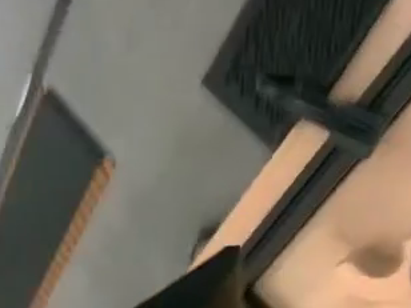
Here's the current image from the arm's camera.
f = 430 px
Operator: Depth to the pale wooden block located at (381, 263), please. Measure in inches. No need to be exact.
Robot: 10
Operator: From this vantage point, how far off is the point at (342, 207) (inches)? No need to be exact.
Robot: 10
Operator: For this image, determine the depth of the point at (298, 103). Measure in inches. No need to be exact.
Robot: 9
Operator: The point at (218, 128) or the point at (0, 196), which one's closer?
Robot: point at (218, 128)
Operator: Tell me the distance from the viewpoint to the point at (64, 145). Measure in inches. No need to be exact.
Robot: 78
